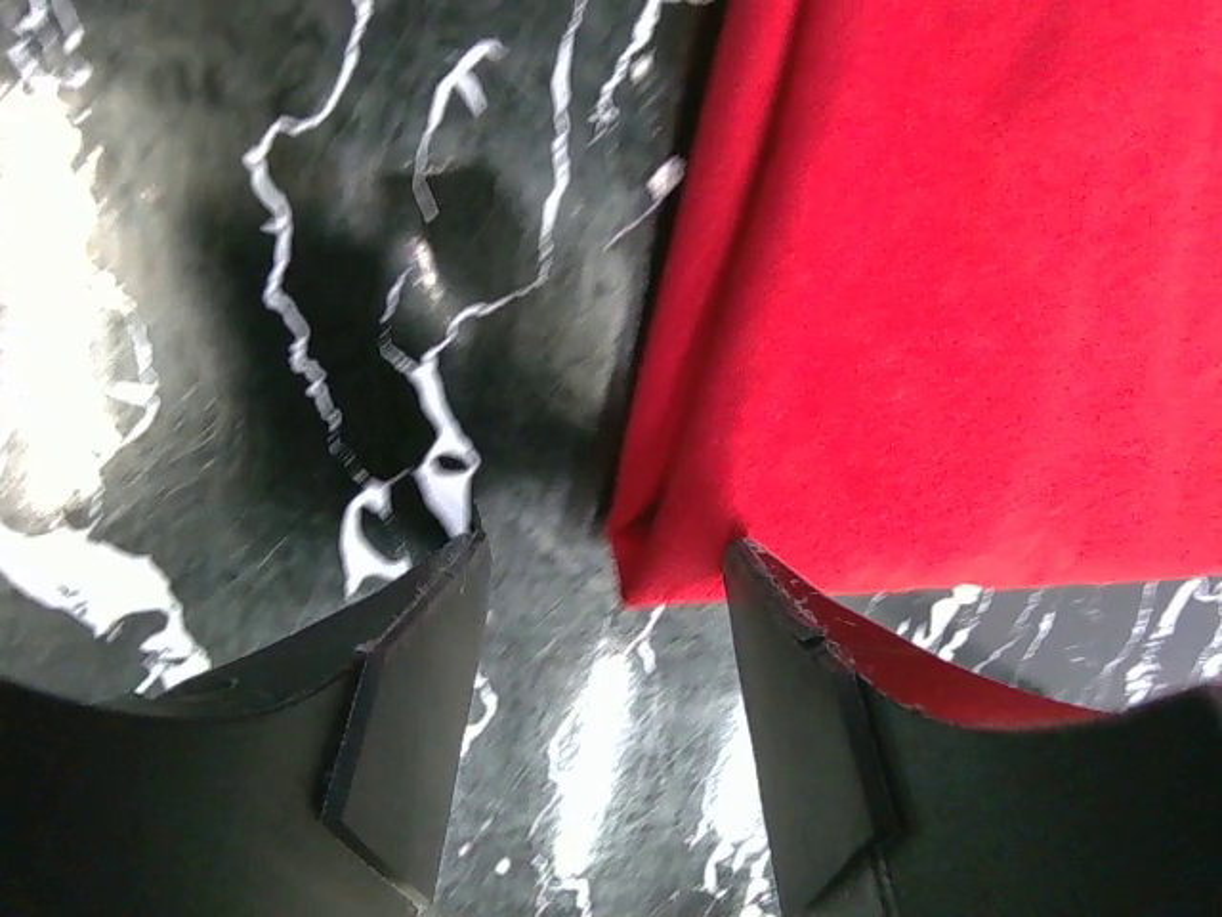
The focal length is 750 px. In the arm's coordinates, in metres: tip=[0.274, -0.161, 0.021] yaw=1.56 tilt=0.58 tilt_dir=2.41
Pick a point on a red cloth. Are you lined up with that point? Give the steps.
Red cloth: pixel (930, 367)
Where the gripper would land: (581, 531)
Gap right in the image ≈ 0.072 m
Gap up in the image ≈ 0.034 m
Image right, in the arm's axes = (cos(yaw), sin(yaw)) = (cos(1.56), sin(1.56)) = (0.011, 1.000)
Image up, in the arm's axes = (-sin(yaw), cos(yaw)) = (-1.000, 0.011)
Move = gap right × image right + gap up × image up = 0.072 × (0.011, 1.000) + 0.034 × (-1.000, 0.011) = (-0.033, 0.072) m
Goal = tip + move = (0.274, -0.161) + (-0.033, 0.072) = (0.241, -0.089) m
Length of the move = √((-0.033)² + 0.072²) = 0.079 m
Lined up (within 0.02 m)? 0.079 ≥ 0.02, so no
